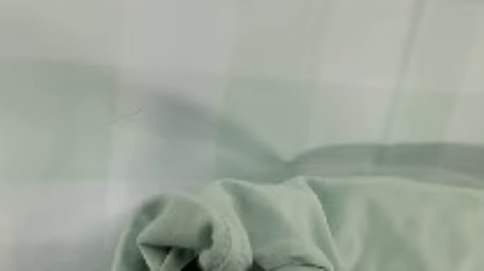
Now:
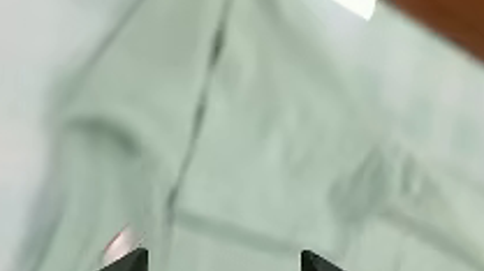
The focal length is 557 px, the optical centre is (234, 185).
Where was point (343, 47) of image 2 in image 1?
out of view
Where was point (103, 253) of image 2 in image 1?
out of view
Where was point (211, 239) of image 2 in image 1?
out of view
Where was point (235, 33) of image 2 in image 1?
out of view
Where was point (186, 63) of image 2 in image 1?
out of view
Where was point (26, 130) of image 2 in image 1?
out of view
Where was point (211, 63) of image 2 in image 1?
out of view
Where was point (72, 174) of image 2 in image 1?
out of view
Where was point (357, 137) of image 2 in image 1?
out of view
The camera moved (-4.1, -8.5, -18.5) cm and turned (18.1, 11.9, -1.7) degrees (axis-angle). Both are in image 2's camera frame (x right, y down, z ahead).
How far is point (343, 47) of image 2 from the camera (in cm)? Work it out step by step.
In image 1: out of view, so can't triangulate
Depth ≈ 41.5 cm
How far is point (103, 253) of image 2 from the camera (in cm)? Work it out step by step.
In image 1: out of view, so can't triangulate
Depth ≈ 31.6 cm
